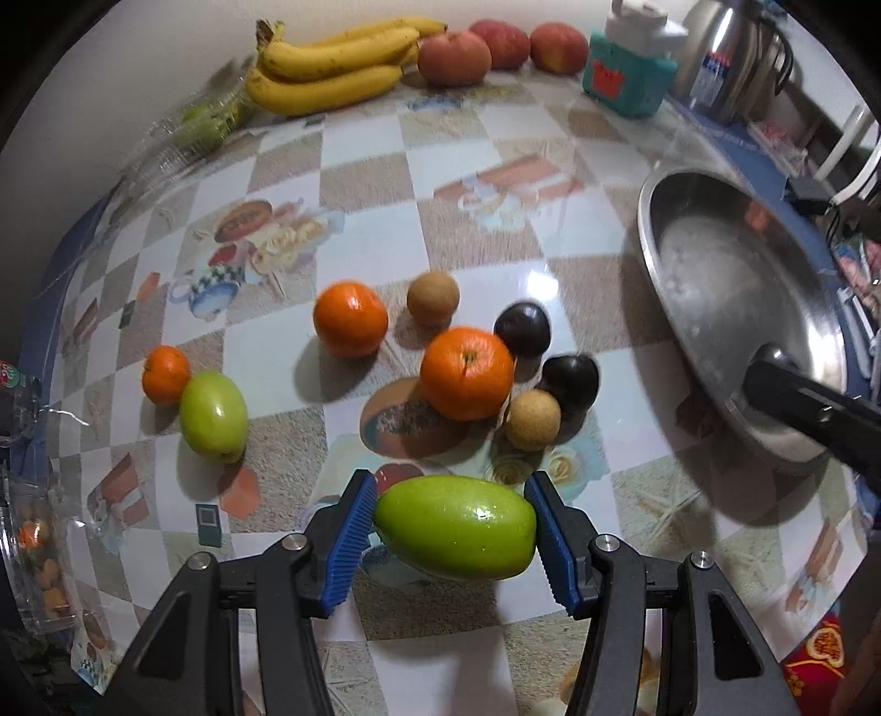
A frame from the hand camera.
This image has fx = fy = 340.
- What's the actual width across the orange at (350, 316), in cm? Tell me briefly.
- The width of the orange at (350, 316) is 3.3 cm.
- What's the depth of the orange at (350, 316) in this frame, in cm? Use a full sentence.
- From where the picture was taken, the orange at (350, 316) is about 14.0 cm away.
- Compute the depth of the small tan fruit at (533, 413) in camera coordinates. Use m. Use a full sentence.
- The small tan fruit at (533, 413) appears at a camera distance of 0.136 m.
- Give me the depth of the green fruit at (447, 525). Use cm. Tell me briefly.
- The green fruit at (447, 525) sits 9.4 cm from the camera.
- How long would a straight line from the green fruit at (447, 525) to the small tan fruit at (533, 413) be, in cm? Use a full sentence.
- A string stretched from the green fruit at (447, 525) to the small tan fruit at (533, 413) would measure 6.3 cm.
